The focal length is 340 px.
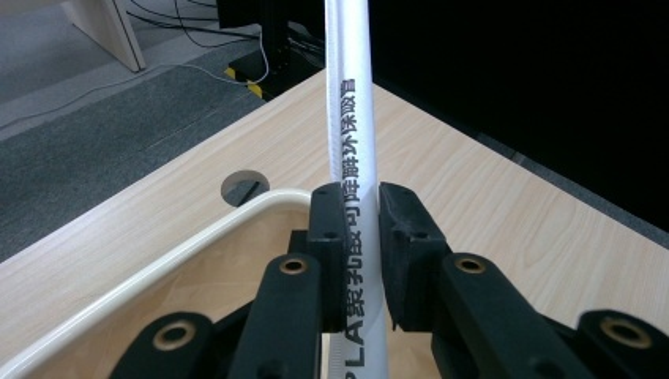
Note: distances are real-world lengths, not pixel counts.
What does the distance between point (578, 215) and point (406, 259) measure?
0.394 metres

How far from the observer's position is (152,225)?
1.053 feet

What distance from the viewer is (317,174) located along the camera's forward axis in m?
0.378

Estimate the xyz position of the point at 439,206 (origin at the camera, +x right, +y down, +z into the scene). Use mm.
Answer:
(112, 17, 367)

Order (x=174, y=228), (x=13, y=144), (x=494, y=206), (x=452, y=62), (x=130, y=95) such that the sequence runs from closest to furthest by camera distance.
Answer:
(x=174, y=228)
(x=494, y=206)
(x=452, y=62)
(x=13, y=144)
(x=130, y=95)

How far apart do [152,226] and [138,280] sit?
0.666ft

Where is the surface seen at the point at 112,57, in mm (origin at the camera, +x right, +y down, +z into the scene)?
(-986, -588, 1511)

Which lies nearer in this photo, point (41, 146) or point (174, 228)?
point (174, 228)

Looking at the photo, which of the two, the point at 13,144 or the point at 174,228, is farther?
the point at 13,144

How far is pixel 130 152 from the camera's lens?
119.8cm

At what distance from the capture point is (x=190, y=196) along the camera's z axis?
34.5 cm

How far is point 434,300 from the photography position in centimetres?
7.6

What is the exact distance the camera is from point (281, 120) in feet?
1.394

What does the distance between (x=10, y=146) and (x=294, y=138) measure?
4.267 feet

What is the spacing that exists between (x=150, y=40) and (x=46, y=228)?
103.0 cm

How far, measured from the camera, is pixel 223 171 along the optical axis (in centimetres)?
36.8

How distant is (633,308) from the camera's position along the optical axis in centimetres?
31.7

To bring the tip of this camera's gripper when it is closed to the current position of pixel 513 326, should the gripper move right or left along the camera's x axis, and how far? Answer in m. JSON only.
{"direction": "right", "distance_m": 0.019}

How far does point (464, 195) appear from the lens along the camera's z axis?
379 mm

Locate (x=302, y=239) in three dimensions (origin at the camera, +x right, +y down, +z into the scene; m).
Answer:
(-0.008, 0.013, 0.089)

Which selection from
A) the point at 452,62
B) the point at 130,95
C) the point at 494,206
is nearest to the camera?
the point at 494,206

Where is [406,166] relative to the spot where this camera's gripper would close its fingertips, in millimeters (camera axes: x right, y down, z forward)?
(74, -34, 285)

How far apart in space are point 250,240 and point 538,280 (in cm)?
28.8

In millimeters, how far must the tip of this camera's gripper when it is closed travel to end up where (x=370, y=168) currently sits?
22

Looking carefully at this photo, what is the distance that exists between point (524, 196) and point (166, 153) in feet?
3.825

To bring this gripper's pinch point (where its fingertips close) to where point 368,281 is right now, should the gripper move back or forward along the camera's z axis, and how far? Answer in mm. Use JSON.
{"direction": "back", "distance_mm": 26}

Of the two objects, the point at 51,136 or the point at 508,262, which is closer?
the point at 508,262
